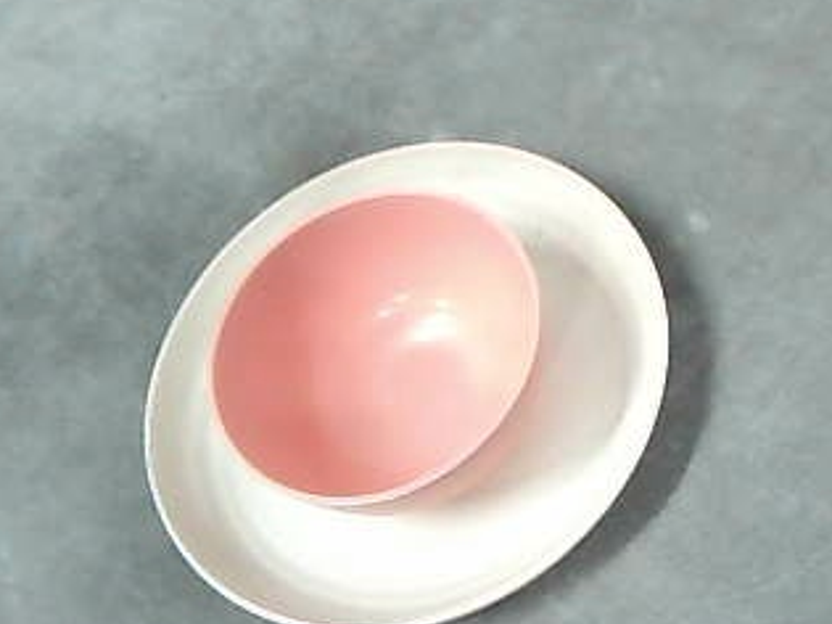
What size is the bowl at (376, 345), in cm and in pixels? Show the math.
Real span ≈ 12.1 cm
Edges: (256, 466), (498, 223)
Span in pixels = √((498 − 256)² + (466 − 223)²) = 343 px
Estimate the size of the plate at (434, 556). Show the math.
Real span ≈ 20.3 cm
Edges: (211, 584), (602, 194)
Span in pixels = √((602 − 211)² + (584 − 194)²) = 552 px
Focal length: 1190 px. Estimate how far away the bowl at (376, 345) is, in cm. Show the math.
Depth = focal length × real span / span in pixels = 1190 × 12.1 / 343 = 42.0 cm
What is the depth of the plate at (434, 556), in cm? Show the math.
Depth = focal length × real span / span in pixels = 1190 × 20.3 / 552 = 43.8 cm
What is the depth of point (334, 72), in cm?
54.9
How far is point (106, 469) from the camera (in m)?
0.481
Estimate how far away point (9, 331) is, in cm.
52.7
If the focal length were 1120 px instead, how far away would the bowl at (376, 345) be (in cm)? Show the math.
Depth = focal length × real span / span in pixels = 1120 × 12.1 / 343 = 39.5 cm
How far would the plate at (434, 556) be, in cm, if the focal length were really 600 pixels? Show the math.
Depth = focal length × real span / span in pixels = 600 × 20.3 / 552 = 22.1 cm
